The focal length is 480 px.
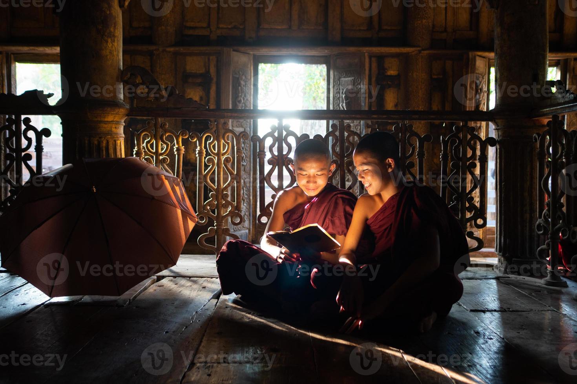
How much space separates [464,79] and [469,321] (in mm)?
6241

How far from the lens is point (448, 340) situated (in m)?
2.40

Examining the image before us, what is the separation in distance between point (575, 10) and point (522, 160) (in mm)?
5828

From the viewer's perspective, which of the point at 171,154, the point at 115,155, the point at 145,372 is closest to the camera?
the point at 145,372

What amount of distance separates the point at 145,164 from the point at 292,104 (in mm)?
8850

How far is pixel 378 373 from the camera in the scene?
1994 mm

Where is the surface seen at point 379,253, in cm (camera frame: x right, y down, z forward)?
(52, 36, 276)

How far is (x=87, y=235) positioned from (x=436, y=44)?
712cm

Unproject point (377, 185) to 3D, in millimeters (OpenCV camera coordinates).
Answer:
(512, -40, 2766)

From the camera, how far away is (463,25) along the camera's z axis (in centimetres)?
816

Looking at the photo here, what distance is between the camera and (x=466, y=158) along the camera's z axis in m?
3.99

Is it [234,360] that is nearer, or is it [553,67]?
[234,360]

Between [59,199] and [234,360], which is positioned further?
[59,199]

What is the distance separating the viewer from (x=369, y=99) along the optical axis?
26.5ft

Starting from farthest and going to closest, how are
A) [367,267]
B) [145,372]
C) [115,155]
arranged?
[115,155] → [367,267] → [145,372]

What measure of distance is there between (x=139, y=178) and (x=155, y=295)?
0.82m

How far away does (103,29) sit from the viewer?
3.74 meters

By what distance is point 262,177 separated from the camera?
13.8 feet

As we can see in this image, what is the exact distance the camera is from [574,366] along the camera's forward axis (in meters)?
2.06

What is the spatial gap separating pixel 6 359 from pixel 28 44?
710 centimetres

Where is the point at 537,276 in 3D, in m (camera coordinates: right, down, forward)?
(1.94, 0.66, 3.72)

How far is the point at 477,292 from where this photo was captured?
3.30m

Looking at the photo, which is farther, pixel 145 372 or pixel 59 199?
pixel 59 199
